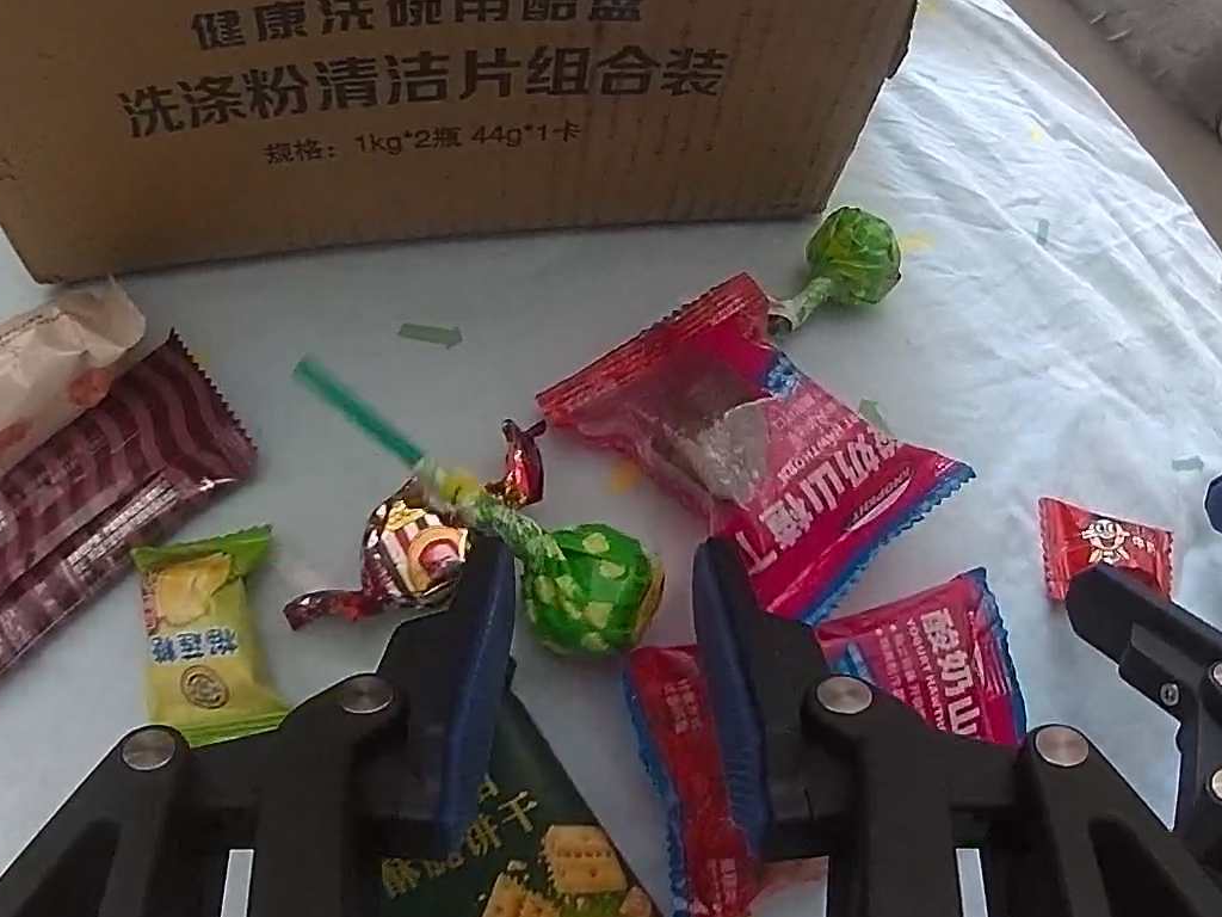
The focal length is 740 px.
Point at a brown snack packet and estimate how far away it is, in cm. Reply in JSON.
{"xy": [37, 370], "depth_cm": 12.3}
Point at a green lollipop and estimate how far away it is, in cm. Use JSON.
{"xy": [852, 252], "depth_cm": 17.4}
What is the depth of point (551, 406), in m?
0.152
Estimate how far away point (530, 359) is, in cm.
16.9
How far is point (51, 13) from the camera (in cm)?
10.1
